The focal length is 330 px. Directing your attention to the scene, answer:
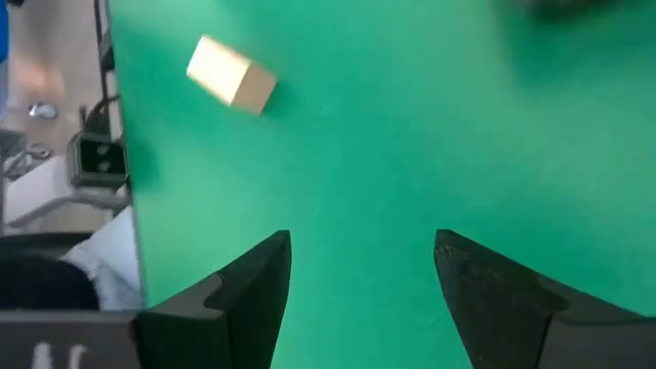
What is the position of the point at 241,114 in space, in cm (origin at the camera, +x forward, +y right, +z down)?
(25.1, -6.7, -5.4)

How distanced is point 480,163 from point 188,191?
22.5cm

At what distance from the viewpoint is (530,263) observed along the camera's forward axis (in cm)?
14.7

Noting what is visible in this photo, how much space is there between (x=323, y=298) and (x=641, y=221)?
155 mm

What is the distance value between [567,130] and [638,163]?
0.091 ft

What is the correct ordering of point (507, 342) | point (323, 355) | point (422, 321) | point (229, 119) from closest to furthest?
point (507, 342)
point (422, 321)
point (323, 355)
point (229, 119)

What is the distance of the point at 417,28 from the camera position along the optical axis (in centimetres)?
18.4

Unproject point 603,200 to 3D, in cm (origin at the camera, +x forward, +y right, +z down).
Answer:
(13.6, 11.4, 0.6)

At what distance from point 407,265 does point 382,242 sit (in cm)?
1.8

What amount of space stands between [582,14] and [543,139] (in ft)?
0.184

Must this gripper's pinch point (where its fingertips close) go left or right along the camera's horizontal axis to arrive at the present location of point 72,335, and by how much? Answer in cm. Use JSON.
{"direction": "left", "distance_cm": 3.8}

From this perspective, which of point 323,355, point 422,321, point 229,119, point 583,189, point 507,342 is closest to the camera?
point 507,342

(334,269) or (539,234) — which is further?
(334,269)

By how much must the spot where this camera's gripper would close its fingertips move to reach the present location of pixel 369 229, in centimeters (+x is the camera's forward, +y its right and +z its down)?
(8.0, 1.2, 0.6)

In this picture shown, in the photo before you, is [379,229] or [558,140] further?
[379,229]

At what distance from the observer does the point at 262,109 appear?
0.240 m

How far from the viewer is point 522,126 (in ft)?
0.504

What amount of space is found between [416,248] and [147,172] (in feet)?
0.856

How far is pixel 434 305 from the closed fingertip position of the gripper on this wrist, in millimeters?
83

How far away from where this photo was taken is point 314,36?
0.724ft

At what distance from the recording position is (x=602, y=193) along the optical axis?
13.6cm

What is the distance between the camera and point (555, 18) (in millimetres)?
149

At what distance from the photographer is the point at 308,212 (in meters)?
0.212

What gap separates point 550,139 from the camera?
0.483 ft

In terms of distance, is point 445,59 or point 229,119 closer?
point 445,59

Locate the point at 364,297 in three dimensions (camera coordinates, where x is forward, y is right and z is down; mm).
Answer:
(187, 20, 64)

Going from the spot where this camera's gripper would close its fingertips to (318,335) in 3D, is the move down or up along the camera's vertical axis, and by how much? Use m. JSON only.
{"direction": "down", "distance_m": 0.073}
